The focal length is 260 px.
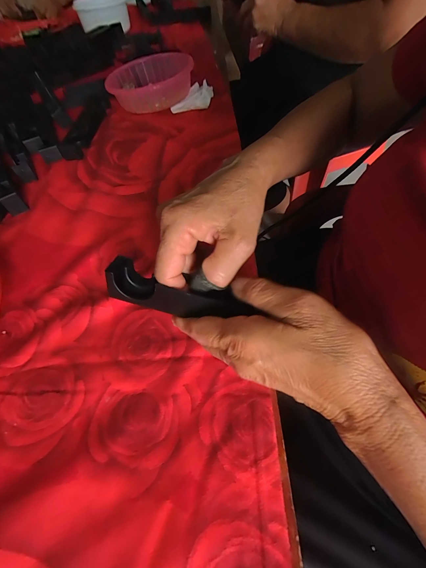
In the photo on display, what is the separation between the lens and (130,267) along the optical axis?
0.222 meters

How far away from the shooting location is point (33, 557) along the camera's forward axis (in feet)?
0.562

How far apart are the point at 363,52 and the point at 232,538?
0.661m

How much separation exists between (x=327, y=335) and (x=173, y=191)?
299 mm

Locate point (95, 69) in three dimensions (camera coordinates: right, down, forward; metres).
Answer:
(-0.280, -0.513, 0.628)

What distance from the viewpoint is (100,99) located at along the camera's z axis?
53.1 centimetres

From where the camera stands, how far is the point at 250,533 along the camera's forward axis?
0.558 ft

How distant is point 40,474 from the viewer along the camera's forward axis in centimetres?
19.6

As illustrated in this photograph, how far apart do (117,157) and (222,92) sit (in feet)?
0.889

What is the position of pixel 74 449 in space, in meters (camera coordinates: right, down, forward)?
(-0.107, 0.128, 0.204)

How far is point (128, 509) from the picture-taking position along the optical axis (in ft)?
0.595

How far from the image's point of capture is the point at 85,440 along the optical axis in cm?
20.7

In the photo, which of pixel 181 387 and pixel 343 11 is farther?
pixel 343 11

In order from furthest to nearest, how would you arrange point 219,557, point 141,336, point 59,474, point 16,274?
point 16,274 → point 141,336 → point 59,474 → point 219,557

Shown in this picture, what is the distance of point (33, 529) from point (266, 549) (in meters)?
0.155

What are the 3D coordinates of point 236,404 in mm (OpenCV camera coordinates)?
(19, 98, 214)

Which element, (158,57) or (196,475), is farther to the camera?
(158,57)

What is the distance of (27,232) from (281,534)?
15.99 inches

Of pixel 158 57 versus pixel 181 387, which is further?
pixel 158 57

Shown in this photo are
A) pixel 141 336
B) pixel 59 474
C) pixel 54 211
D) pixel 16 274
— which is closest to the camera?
pixel 59 474

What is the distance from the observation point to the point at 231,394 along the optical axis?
0.722 feet

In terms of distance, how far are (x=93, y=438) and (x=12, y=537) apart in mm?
69

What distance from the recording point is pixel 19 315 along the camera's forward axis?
0.899 feet
